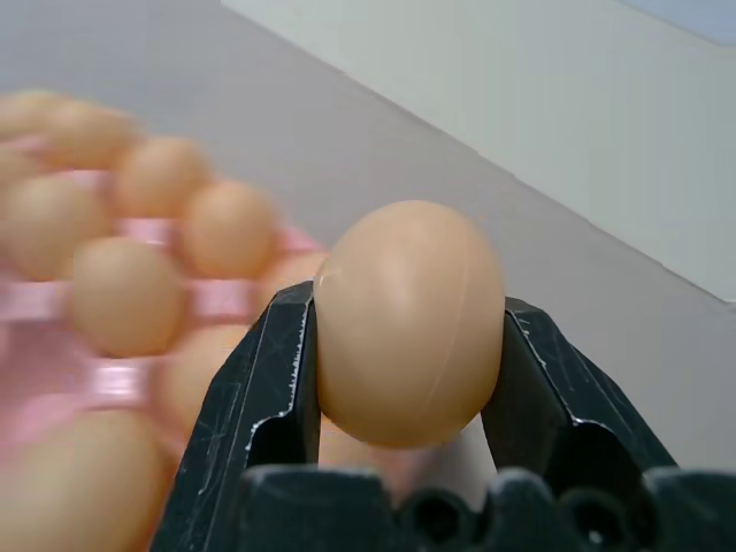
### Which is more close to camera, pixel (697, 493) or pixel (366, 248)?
Pixel (697, 493).

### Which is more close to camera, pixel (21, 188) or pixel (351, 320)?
Pixel (351, 320).

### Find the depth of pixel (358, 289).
It's 77 mm away.

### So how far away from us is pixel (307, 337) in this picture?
Maybe 74 mm.

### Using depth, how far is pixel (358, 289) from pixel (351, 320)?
My estimate is 5 mm.

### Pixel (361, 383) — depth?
Approximately 73 mm.

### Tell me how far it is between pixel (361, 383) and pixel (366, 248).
Just about 23 mm.

